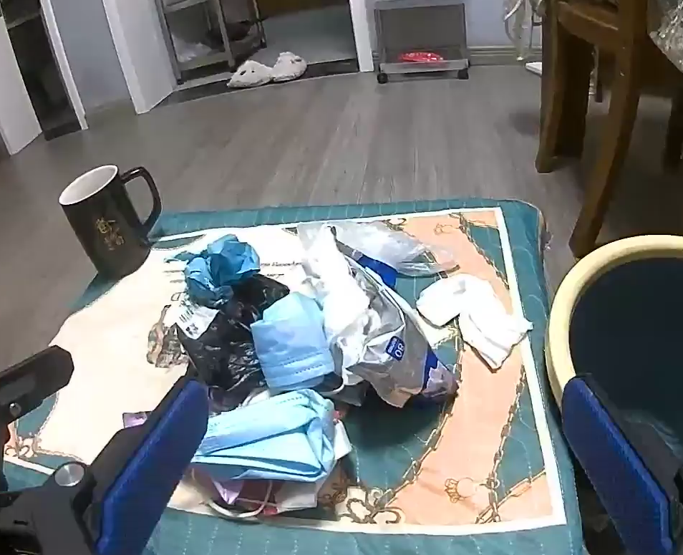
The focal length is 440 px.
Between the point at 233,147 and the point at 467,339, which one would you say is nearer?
the point at 467,339

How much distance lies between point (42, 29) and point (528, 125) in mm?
2953

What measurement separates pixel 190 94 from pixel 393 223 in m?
1.939

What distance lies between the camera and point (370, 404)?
1.037 feet

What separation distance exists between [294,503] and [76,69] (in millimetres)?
2389

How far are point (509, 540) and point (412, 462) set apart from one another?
0.084 meters

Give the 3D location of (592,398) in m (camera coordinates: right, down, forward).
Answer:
(0.060, 0.030, 0.092)

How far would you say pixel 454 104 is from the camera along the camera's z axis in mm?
1368

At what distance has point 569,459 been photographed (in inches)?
9.76

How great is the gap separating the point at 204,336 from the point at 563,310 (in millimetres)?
274

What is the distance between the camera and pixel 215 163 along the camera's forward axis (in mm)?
1258

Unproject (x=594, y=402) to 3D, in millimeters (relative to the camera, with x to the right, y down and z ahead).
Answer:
(60, 31, 91)

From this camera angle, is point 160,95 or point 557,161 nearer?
point 557,161

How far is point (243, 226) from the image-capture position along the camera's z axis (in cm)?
52.1

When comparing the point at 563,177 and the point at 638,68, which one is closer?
the point at 638,68

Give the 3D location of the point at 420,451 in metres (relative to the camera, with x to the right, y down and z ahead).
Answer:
(0.052, 0.118, 0.279)

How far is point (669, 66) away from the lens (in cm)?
42.2

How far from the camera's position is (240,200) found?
41.64 inches

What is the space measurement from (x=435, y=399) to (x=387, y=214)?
24.8cm

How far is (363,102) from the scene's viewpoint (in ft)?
4.865

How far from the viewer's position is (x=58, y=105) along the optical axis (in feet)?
7.728

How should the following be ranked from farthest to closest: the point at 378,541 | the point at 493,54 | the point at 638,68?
the point at 493,54
the point at 638,68
the point at 378,541

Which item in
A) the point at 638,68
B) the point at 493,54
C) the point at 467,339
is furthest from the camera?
the point at 493,54
